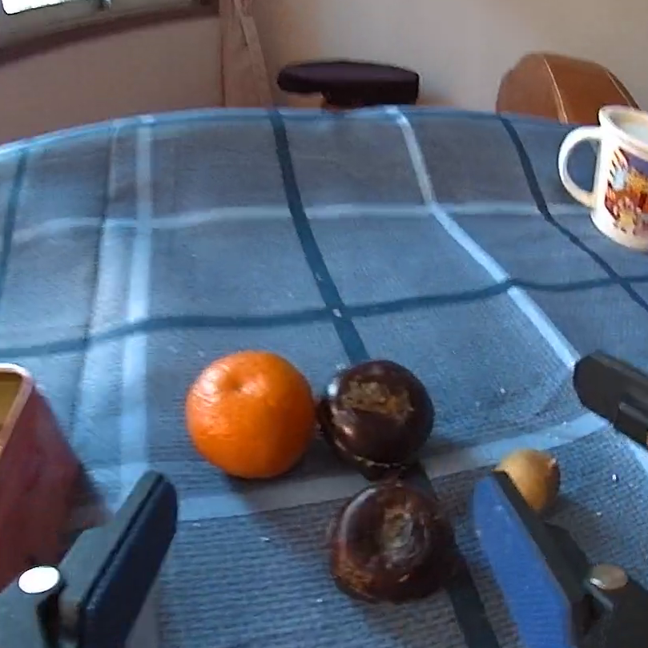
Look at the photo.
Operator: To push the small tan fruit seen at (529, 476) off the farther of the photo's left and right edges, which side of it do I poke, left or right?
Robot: right
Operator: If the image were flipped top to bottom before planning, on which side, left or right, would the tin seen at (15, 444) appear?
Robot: left
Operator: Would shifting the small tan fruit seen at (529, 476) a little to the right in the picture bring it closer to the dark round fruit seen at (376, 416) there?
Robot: no
